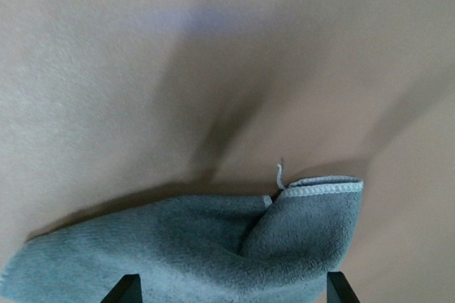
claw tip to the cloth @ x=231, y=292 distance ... 0.5 in.
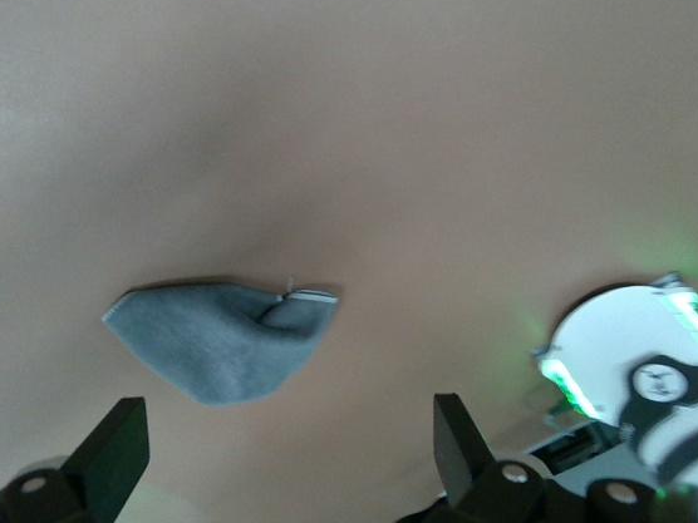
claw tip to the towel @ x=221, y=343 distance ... 13.2 in.
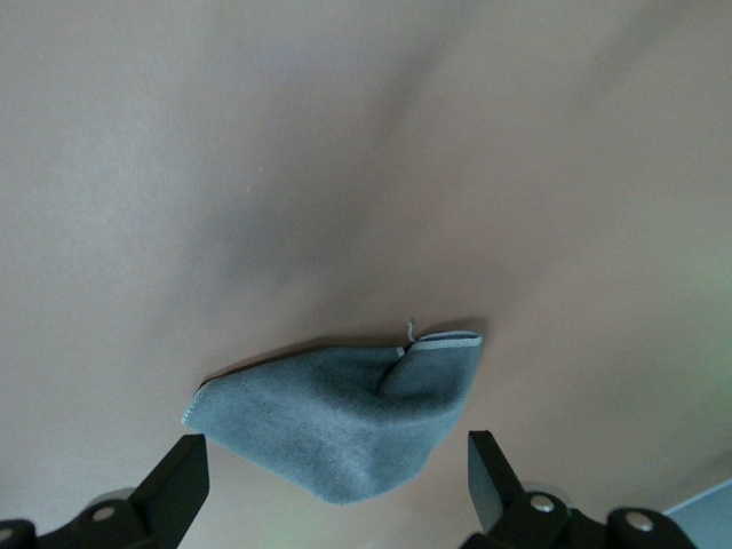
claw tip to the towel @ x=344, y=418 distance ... 5.8 in.
